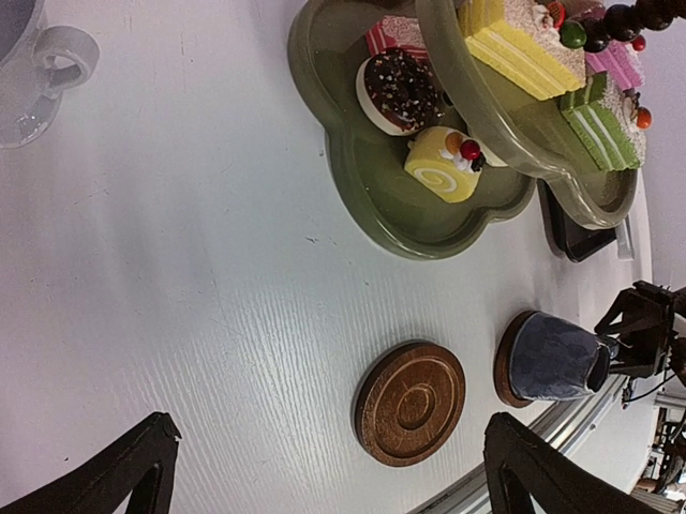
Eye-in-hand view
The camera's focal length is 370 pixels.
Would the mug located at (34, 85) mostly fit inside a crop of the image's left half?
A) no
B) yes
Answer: B
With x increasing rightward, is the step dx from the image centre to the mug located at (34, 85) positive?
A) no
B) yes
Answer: A
